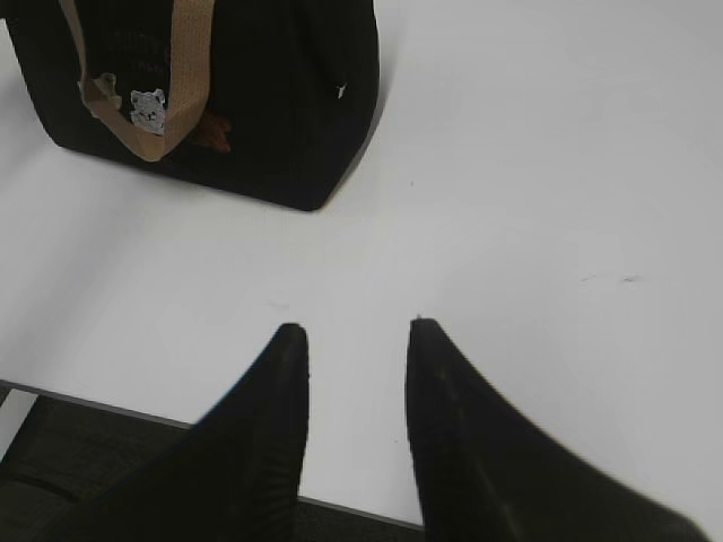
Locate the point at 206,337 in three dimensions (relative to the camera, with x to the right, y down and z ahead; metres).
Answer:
(-0.106, 0.058, 0.374)

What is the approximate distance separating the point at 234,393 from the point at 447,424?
0.110 feet

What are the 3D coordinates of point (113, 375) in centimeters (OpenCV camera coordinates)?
(-16.3, 8.2, 36.4)

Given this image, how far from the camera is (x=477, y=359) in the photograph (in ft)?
1.147

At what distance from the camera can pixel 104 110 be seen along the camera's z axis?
1.303ft

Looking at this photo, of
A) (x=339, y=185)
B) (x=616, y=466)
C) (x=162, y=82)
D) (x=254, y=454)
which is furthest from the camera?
(x=339, y=185)

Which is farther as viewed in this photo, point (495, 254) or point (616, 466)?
point (495, 254)

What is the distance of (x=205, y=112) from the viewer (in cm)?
37.3

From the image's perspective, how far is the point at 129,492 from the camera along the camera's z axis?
2.51 inches

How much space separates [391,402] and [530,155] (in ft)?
0.752

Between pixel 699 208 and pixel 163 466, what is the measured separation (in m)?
0.428

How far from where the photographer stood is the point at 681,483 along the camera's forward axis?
0.983 ft

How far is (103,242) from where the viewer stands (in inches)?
16.88

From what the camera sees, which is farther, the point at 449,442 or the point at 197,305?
the point at 197,305

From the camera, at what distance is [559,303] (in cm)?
36.7

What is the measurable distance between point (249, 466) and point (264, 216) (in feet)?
1.216

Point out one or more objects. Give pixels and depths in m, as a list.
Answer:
- bag [284,102]: 0.352 m

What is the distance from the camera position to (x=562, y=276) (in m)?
0.378
